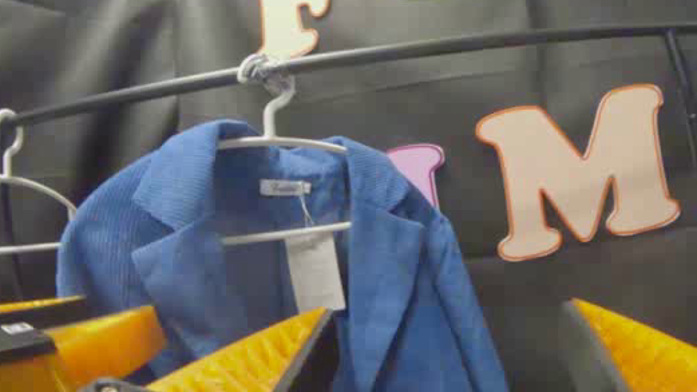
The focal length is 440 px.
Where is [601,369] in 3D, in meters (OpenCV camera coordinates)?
(0.066, 0.059, 0.097)

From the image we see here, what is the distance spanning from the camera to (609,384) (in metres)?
0.088

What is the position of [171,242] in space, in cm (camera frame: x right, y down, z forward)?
(-12.5, 4.0, 28.2)

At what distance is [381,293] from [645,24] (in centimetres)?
44.7

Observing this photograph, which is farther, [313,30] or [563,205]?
[313,30]

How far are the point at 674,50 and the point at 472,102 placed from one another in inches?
15.42

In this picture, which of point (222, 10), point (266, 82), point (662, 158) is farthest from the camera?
point (222, 10)

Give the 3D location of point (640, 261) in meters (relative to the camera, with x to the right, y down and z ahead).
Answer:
(0.493, 0.151, 0.614)

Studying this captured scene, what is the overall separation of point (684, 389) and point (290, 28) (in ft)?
3.126

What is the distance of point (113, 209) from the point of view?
0.944 ft

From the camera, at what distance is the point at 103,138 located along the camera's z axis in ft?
2.655

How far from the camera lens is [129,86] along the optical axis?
2.690 ft

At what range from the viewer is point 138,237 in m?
0.295

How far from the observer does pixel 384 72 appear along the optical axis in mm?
782

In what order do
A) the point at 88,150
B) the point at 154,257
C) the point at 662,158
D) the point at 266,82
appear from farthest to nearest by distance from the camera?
the point at 88,150 → the point at 662,158 → the point at 266,82 → the point at 154,257

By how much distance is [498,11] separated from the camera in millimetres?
711

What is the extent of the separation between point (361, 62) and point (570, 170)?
1.462 ft

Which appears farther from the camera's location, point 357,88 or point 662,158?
point 357,88

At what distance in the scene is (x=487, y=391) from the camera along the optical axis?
0.446 meters

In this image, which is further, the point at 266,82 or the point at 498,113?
the point at 498,113

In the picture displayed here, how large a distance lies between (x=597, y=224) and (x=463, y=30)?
480 mm

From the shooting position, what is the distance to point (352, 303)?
41.1 cm
